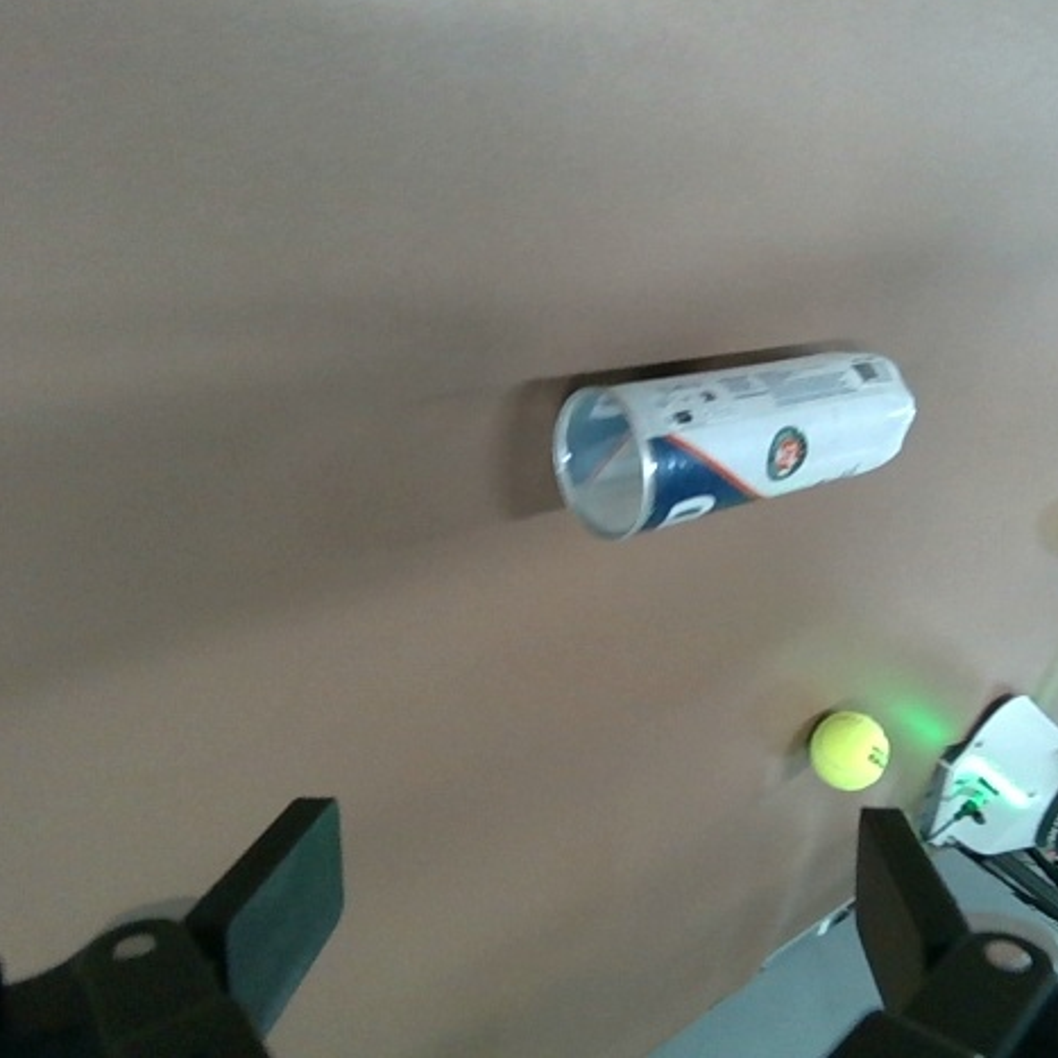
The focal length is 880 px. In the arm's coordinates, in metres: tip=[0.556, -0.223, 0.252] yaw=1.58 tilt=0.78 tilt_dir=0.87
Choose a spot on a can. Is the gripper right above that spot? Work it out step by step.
Can: at (664, 451)
Spot straight below the gripper: (224, 411)
Error right in the image ≈ 0.170 m
Error up in the image ≈ -0.052 m
Image right, in the arm's axes = (cos(yaw), sin(yaw)) = (cos(1.58), sin(1.58)) = (-0.009, 1.000)
Image up, in the arm's axes = (-sin(yaw), cos(yaw)) = (-1.000, -0.009)
Move = error right * image right + error up * image up = 0.170 * (-0.009, 1.000) + (-0.052) * (-1.000, -0.009) = (0.050, 0.170) m
Goal = tip + move = (0.556, -0.223) + (0.050, 0.170) = (0.606, -0.053) m
Length of the move = sqrt(0.050^2 + 0.170^2) = 0.177 m
Lined up (within 0.02 m)? 0.177 >= 0.02, so no
